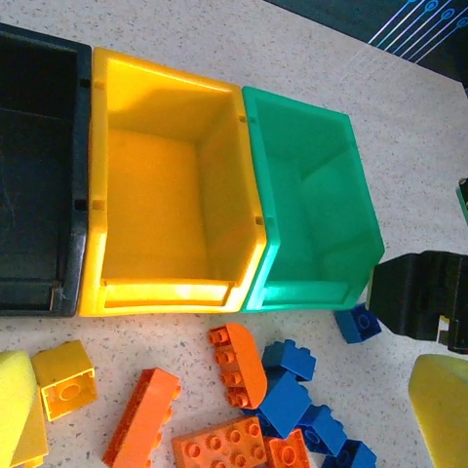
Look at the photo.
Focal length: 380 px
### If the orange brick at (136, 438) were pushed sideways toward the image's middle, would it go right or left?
right

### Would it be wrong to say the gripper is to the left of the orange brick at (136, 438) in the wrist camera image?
yes

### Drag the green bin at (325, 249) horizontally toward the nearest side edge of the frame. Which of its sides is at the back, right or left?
left

